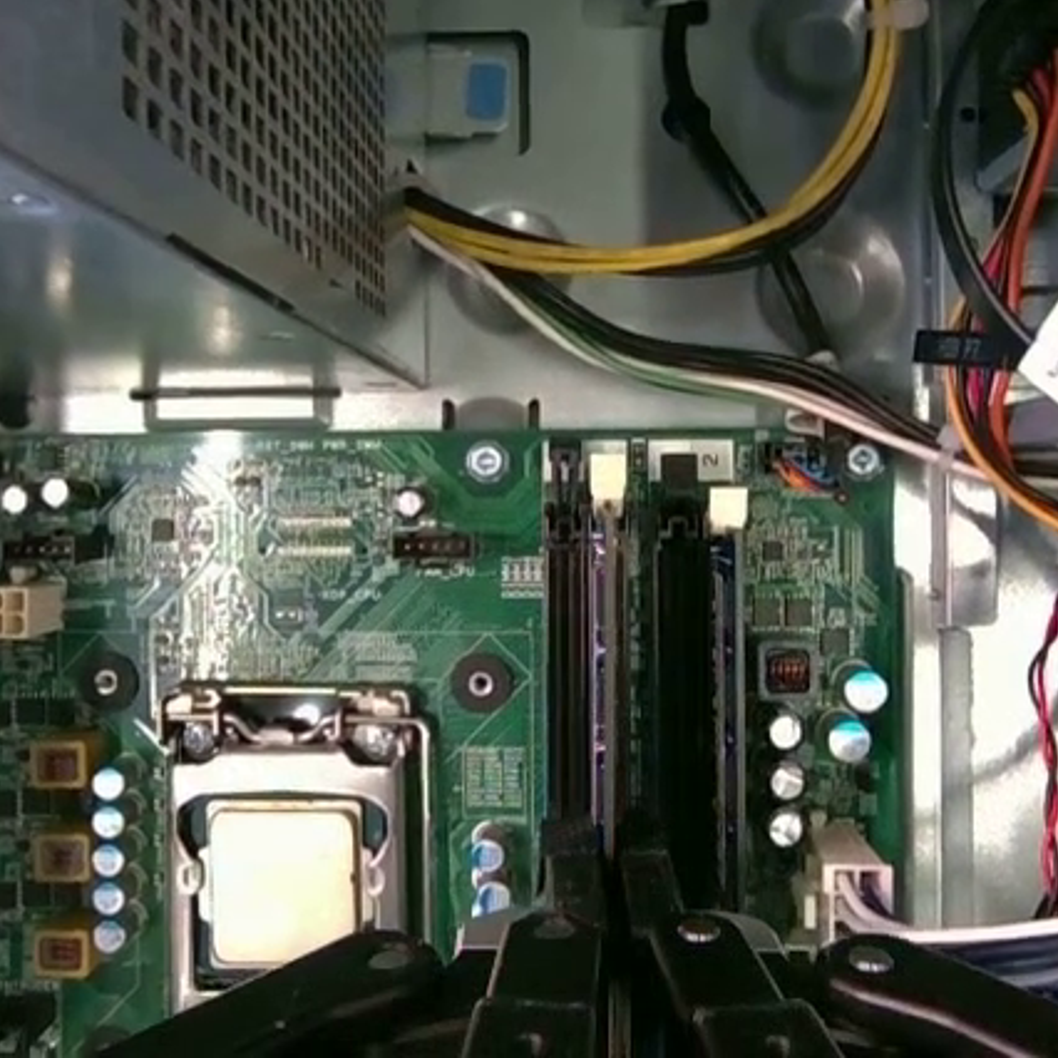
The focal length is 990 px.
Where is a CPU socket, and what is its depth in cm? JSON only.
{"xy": [299, 783], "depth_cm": 18.8}
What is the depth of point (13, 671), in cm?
19.6
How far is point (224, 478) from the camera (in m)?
0.195
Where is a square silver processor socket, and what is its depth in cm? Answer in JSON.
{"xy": [284, 860], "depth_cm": 18.7}
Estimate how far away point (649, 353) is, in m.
0.189
